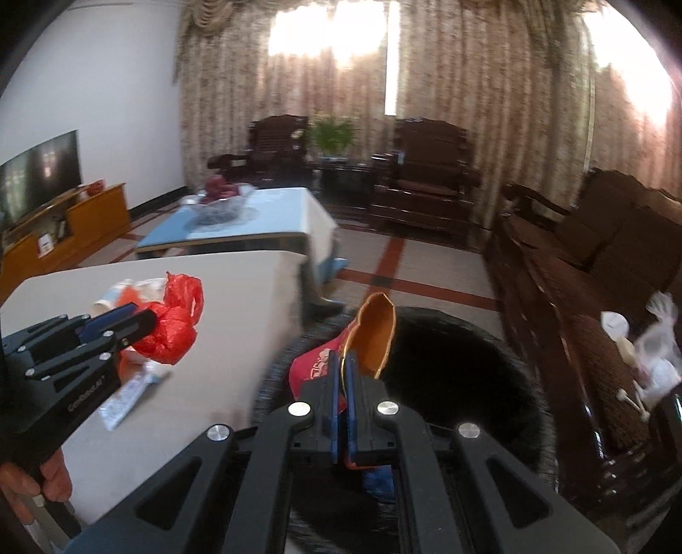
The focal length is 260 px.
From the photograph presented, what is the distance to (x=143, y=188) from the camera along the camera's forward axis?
104.35 inches

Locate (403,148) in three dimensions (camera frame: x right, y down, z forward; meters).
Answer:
(0.587, -1.367, 2.204)

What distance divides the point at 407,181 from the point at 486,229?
40.75 inches

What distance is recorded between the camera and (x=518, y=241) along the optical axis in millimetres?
1157

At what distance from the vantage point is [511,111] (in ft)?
5.68

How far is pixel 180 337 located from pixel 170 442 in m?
0.16

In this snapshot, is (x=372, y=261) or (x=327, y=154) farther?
(x=327, y=154)

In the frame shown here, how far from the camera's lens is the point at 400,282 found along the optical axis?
145.7 centimetres

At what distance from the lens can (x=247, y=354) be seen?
33.7 centimetres

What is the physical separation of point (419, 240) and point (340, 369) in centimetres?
200.1

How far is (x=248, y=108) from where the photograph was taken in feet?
8.34

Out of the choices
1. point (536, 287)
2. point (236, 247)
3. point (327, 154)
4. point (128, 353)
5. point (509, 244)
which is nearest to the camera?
point (128, 353)

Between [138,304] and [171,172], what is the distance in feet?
13.21

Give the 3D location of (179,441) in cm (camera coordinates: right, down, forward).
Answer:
(-18.1, 16.8, 21.6)

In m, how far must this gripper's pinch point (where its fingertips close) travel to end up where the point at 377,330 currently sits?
0.04

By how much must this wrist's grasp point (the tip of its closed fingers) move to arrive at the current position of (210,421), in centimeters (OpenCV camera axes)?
(-15.1, 11.2, 11.6)

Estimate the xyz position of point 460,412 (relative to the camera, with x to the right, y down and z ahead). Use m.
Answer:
(0.188, 0.192, 0.354)

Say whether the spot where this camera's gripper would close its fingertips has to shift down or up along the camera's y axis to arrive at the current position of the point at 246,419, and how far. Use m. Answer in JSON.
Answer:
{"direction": "down", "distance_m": 0.106}

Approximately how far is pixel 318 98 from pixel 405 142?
3.596 ft

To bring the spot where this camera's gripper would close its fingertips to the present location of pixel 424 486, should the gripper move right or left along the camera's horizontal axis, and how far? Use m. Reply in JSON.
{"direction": "right", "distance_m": 0.019}

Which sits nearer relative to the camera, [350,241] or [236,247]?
[236,247]

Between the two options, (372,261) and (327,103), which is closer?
(372,261)

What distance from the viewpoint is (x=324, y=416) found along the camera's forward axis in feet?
0.27

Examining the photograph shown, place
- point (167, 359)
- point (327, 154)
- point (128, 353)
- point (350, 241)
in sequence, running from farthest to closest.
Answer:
point (327, 154)
point (350, 241)
point (128, 353)
point (167, 359)

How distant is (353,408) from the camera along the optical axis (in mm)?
85

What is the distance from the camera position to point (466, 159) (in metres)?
2.07

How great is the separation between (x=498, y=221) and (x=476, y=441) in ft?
6.08
